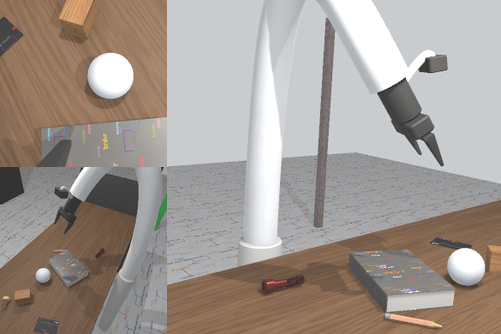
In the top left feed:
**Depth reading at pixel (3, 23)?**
462mm

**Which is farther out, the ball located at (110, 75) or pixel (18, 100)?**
pixel (18, 100)

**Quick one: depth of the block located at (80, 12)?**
388mm

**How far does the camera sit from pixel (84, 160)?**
333mm

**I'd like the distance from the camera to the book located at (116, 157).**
326mm

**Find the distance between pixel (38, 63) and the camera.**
426mm

